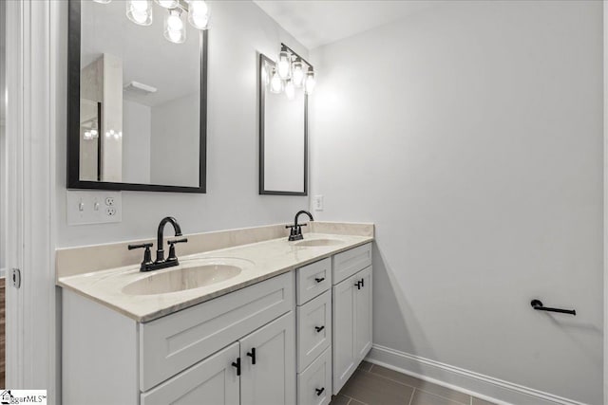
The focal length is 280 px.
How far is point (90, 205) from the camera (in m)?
1.03
